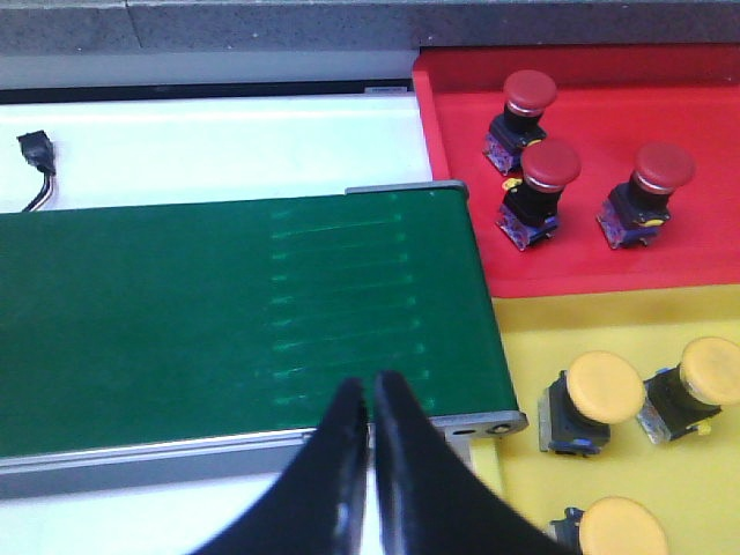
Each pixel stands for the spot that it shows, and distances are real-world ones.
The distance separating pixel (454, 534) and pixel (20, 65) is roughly 54 cm.
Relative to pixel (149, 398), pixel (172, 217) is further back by 6 cm.
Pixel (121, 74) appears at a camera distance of 49 cm.
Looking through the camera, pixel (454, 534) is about 6 cm away.
